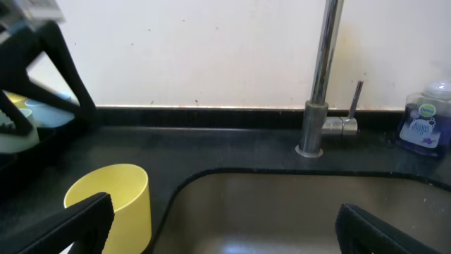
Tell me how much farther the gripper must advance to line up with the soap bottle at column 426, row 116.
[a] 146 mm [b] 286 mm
[b] 286 mm
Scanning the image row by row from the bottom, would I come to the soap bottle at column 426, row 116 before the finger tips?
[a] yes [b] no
[b] no
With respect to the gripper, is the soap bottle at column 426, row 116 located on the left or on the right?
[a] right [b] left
[a] right
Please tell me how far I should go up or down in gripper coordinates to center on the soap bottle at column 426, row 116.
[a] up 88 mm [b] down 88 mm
[b] down 88 mm
